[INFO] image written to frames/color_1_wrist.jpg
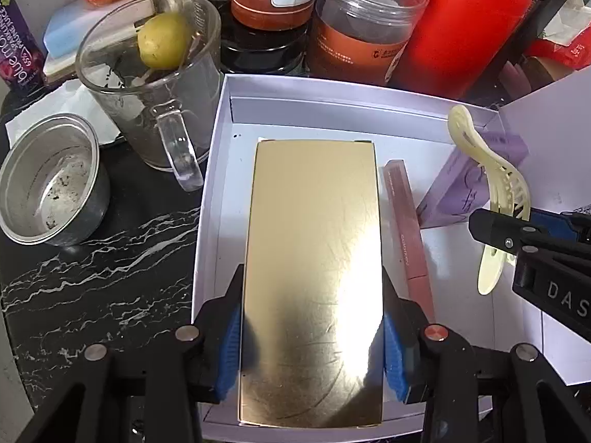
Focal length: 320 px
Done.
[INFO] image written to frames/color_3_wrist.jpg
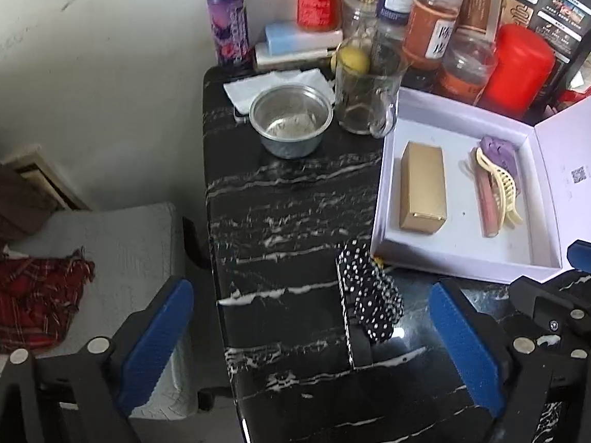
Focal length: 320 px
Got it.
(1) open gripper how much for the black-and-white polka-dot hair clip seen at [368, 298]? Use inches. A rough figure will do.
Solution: 2 in
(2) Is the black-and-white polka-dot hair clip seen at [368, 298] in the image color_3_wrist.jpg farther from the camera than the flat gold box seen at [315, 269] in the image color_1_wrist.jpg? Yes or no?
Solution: Yes
